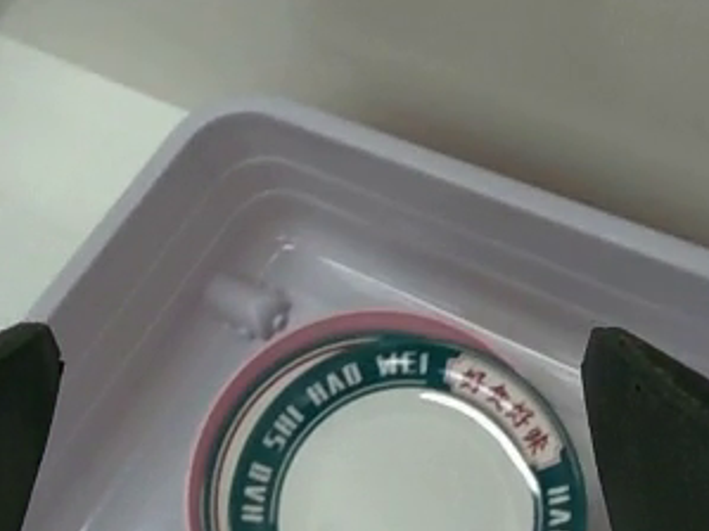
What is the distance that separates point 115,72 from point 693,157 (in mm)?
470

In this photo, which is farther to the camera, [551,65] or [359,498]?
[359,498]

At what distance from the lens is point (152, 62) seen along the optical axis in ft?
2.21

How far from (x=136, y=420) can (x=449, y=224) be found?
8.95 inches

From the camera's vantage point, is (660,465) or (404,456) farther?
(404,456)

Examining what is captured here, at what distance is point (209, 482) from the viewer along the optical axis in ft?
1.62

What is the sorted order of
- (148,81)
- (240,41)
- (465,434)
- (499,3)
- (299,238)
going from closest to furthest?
1. (499,3)
2. (465,434)
3. (240,41)
4. (299,238)
5. (148,81)

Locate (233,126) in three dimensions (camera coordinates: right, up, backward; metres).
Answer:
(-0.073, 0.083, -0.556)

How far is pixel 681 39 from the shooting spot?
1.200 ft

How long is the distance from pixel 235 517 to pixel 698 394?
0.41 meters

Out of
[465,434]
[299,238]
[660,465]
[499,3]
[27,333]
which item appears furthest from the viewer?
[299,238]

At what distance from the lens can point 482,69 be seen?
459 millimetres

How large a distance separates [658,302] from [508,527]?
0.14 metres

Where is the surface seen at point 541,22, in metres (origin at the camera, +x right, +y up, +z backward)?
(0.082, 0.107, -0.405)

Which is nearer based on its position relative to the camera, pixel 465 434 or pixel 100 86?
pixel 465 434

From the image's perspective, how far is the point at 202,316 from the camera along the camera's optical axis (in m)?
0.60

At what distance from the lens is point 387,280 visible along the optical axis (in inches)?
23.11

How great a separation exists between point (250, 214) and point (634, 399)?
19.40 inches

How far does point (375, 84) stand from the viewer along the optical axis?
20.79 inches

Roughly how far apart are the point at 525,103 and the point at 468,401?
0.16 meters

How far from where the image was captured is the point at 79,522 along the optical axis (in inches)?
21.73

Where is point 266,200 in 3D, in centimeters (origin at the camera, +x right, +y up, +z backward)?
(-5.7, 4.2, -60.0)

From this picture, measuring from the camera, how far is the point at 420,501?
49.7 cm
